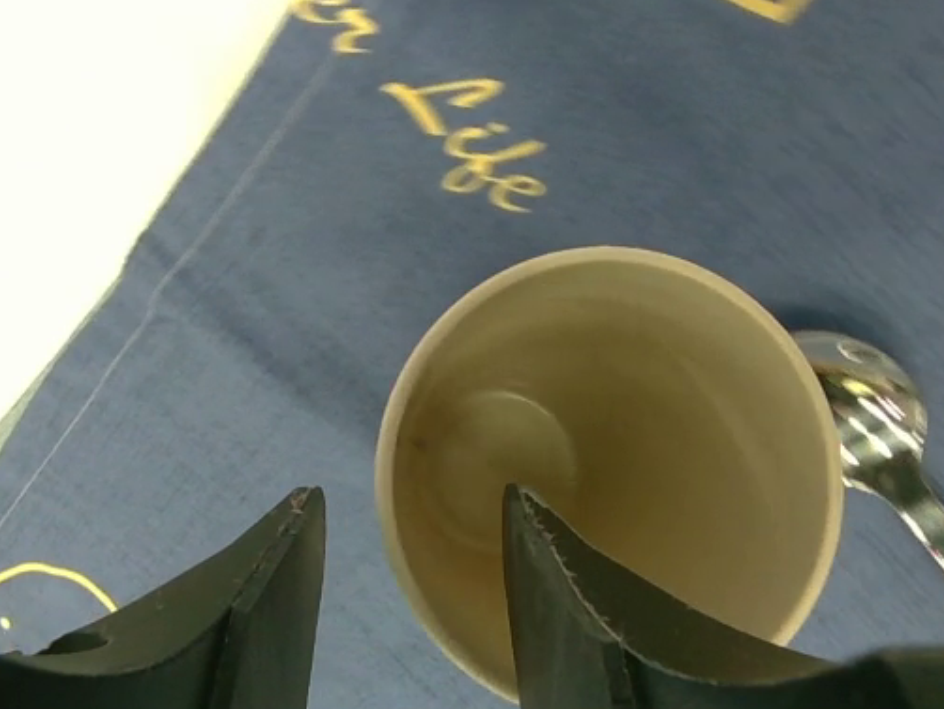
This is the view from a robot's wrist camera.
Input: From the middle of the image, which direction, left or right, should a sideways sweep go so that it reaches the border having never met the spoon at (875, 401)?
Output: Left
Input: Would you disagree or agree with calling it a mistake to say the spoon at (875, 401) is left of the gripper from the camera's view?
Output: Agree
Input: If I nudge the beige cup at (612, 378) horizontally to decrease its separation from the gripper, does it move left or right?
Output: Left
